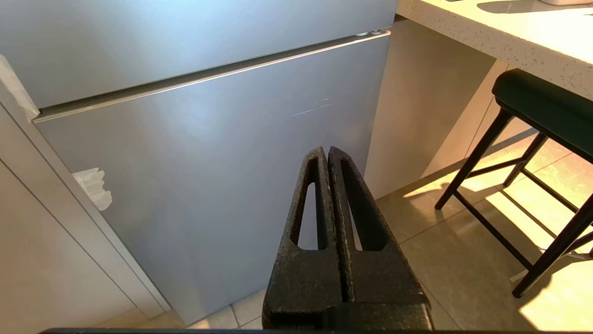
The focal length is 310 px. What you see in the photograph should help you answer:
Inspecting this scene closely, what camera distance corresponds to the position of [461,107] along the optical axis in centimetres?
104.6

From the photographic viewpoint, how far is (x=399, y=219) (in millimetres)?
1227

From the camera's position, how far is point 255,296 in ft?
3.351

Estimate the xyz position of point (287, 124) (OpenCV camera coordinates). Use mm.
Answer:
(-17, -86, 624)

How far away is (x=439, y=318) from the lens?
0.967m

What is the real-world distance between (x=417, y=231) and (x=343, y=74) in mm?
813

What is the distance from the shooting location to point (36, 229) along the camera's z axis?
1.987 feet

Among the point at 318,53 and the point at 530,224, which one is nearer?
the point at 318,53

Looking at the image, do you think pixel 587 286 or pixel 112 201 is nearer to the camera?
pixel 112 201

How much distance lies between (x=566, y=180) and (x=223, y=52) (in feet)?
5.381

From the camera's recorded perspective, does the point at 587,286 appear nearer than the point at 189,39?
No

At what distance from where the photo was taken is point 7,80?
0.378 meters

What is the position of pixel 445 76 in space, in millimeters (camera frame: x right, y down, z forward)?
(438, -264, 892)

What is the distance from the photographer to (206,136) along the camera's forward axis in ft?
1.821

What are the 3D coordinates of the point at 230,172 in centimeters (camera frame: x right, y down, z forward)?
(-13.4, 1.0, 63.1)

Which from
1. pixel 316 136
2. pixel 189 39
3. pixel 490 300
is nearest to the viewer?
pixel 189 39

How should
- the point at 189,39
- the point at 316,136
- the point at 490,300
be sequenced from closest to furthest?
1. the point at 189,39
2. the point at 316,136
3. the point at 490,300

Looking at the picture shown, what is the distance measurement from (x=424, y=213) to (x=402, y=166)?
27.2 centimetres

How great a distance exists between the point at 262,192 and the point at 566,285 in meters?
1.146

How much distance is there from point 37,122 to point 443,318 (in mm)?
1128

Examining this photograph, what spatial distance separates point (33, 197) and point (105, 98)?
281mm

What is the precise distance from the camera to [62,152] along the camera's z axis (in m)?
0.458

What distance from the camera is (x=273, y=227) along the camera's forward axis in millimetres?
821
